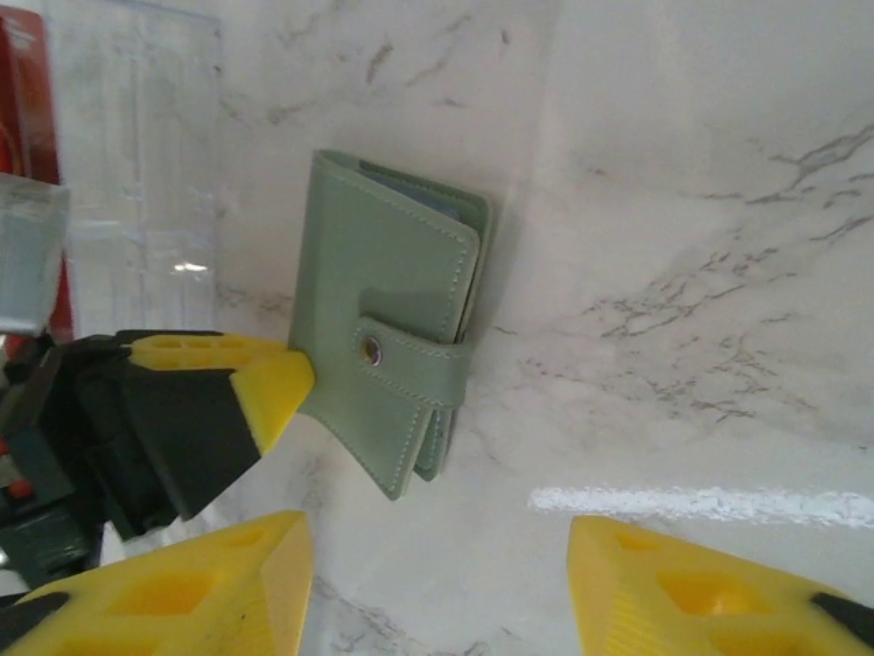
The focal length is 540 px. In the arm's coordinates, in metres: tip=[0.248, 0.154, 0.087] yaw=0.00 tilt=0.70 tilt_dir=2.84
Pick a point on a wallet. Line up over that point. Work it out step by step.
Wallet: pixel (396, 242)
Going straight down, the gripper lands at: (612, 411)
Error right in the picture ≈ -0.065 m
Error up in the picture ≈ 0.045 m
Picture right, in the arm's axes = (cos(yaw), sin(yaw)) = (cos(0.00), sin(0.00)) = (1.000, 0.000)
Picture up, in the arm's axes = (-sin(yaw), cos(yaw)) = (0.000, 1.000)
Move = error right × picture right + error up × picture up = -0.065 × (1.000, 0.000) + 0.045 × (0.000, 1.000) = (-0.065, 0.045) m
New position = tip + move = (0.248, 0.154) + (-0.065, 0.045) = (0.183, 0.199) m
Distance to move = √((-0.065)² + 0.045²) = 0.079 m
Lined up before moving (within 0.02 m)? 0.079 ≥ 0.02, so no
